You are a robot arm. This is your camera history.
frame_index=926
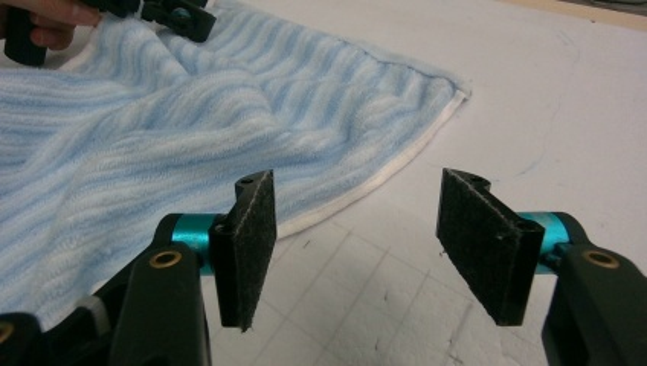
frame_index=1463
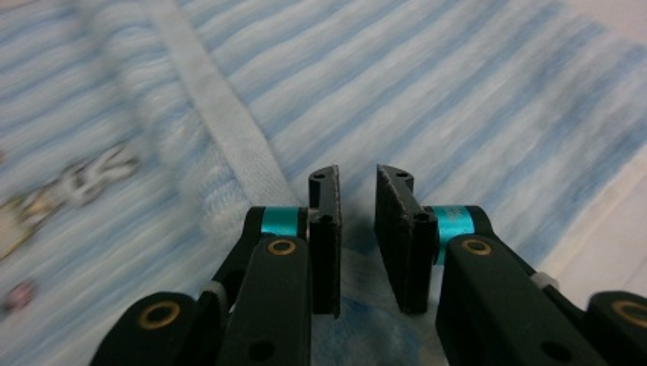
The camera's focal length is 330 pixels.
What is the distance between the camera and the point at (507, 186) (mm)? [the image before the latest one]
about 167mm

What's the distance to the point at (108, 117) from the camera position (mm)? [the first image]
about 206mm

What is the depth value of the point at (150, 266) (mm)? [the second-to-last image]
about 64mm

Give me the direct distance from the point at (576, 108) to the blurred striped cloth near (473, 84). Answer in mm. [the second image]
about 41mm

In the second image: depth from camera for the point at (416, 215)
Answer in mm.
about 71mm

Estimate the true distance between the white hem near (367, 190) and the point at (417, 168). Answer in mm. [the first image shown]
about 31mm

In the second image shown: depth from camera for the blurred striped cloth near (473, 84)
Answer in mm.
about 144mm

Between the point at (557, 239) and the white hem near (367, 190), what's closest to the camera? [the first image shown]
the point at (557, 239)

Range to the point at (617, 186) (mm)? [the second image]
about 119mm

